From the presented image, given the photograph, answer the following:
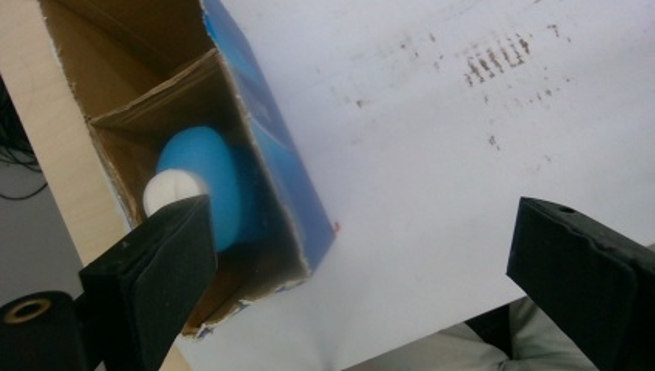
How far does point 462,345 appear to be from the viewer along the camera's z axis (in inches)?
21.40

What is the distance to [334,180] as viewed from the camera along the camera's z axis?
14.35 inches

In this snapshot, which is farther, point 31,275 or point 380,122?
point 31,275

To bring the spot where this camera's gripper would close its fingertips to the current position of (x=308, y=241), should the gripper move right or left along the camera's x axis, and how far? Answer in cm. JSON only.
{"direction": "left", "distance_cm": 2.3}

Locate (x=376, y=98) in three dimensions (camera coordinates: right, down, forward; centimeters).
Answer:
(5.2, -9.4, 36.0)

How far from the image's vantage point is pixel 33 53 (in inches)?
16.33

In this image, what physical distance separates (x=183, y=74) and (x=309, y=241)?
13.4 centimetres

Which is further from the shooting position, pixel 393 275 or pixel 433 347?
pixel 433 347

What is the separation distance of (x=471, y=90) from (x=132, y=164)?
323 millimetres

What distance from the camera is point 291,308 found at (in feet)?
1.22

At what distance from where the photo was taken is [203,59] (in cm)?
20.5

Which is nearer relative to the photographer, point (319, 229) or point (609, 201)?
point (319, 229)

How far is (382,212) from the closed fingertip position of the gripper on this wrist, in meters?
0.25

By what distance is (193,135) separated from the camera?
8.41 inches

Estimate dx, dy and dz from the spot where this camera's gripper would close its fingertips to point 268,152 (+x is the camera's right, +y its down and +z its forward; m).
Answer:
(-0.049, -0.029, 0.106)

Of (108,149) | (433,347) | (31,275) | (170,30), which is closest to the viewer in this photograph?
(108,149)

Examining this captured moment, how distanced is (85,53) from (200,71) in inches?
3.97

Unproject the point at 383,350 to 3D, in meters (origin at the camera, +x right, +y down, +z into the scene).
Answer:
(0.061, 0.179, 0.363)

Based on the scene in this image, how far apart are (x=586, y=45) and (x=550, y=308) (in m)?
0.38

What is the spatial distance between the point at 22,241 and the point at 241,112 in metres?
1.40

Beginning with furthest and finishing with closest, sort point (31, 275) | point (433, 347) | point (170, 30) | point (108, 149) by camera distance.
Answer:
point (31, 275)
point (433, 347)
point (170, 30)
point (108, 149)

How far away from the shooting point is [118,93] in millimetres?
261

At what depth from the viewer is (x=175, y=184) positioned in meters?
0.18

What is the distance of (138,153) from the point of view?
0.807 ft

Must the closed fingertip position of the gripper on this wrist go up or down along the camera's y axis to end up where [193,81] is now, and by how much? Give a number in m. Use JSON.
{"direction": "up", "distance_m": 0.077}

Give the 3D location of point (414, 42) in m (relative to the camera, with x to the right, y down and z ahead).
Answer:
(0.093, -0.153, 0.356)
